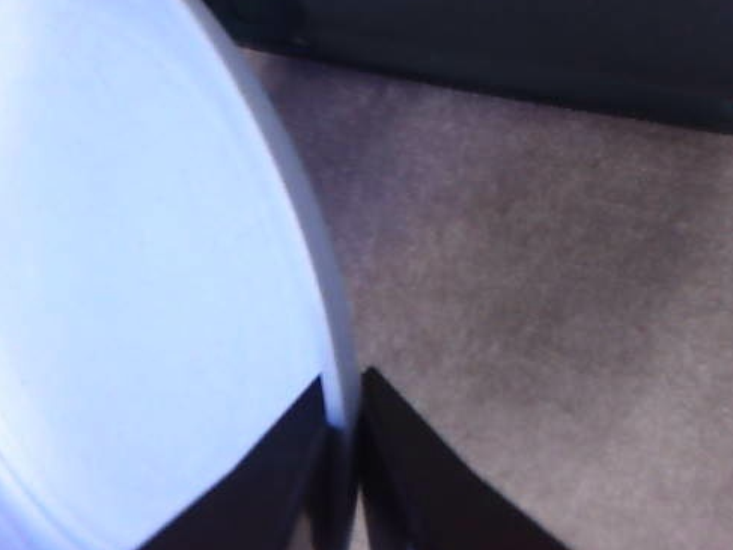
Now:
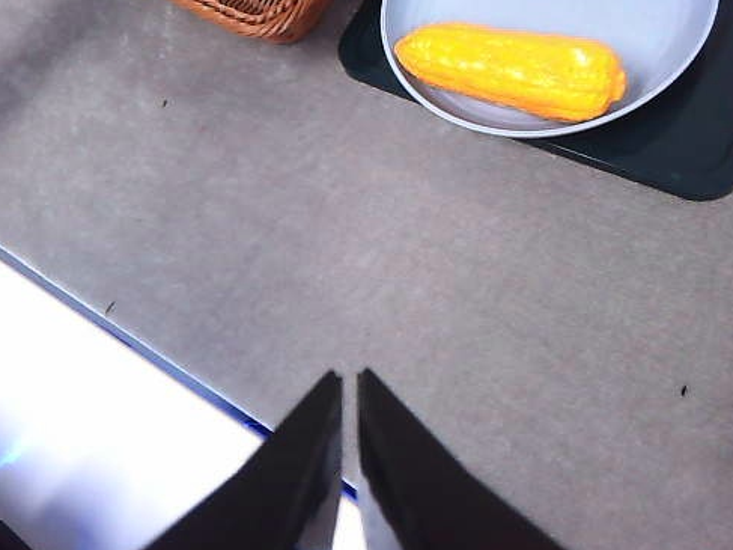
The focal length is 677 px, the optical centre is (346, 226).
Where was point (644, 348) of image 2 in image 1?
[724, 397]
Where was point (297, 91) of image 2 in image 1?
hidden
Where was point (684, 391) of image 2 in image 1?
out of view
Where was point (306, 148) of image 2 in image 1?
hidden
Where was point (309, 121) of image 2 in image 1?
hidden
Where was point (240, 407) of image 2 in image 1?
hidden
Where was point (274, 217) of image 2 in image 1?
hidden
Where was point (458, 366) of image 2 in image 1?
hidden
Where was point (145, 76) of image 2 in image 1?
out of view
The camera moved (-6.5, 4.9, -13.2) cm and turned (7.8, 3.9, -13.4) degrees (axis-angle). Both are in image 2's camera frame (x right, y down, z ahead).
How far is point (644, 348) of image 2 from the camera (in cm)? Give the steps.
In image 1: (724, 397)
Lens distortion: small
Without the rotation = (724, 397) rotated by (-7.8, -3.9, 13.4) degrees = (623, 572)
Parallax in y = 572 - 348 = 224 px
Pixels from centre = 572 - 226 = 346 px
Depth = (focal length · move down - pixels from centre · move ahead) / parallax = (677 · 4.9 - 346 · (-13.2)) / 224 = (3317.3 - (-4567.2)) / 224 = 7884.5 / 224 = 35.2 cm
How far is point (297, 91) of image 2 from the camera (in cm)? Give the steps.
In image 1: hidden, so can't triangulate
Depth by eye ≈ 48.5 cm
